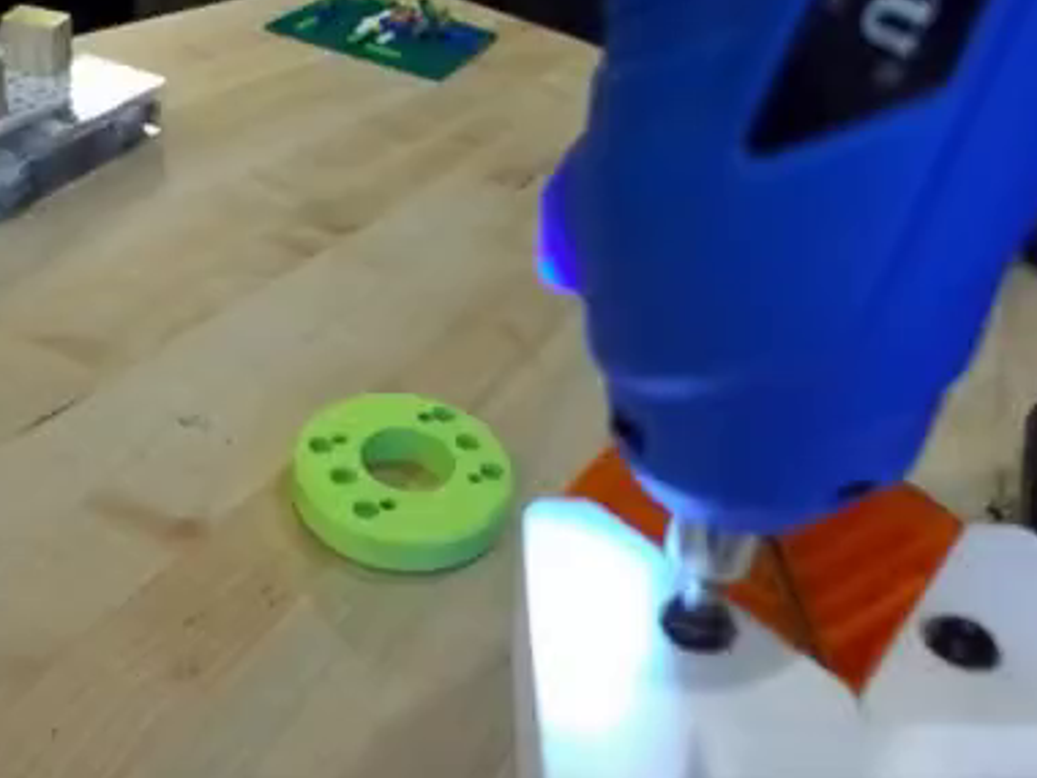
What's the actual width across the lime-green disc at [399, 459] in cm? 8.6 centimeters
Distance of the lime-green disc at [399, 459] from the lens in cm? 41.8 centimeters
